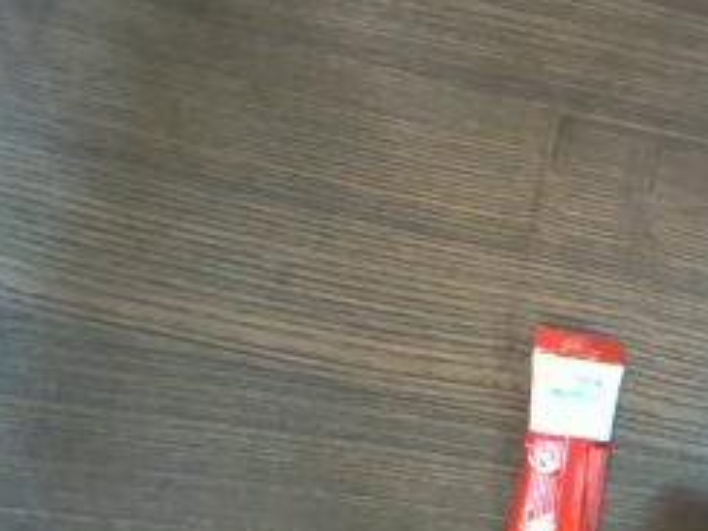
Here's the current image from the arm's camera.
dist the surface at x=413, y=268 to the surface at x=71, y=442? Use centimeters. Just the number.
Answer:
11.4
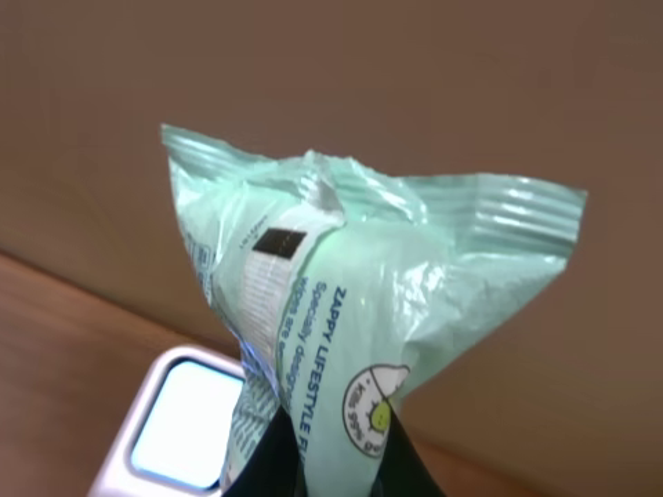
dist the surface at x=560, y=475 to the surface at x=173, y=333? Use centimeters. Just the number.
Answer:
45.0
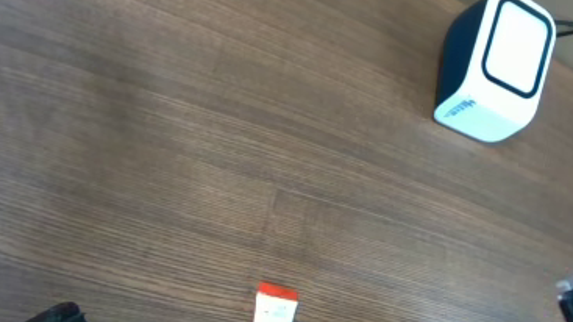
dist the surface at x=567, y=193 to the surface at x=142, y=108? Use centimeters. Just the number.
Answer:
45.0
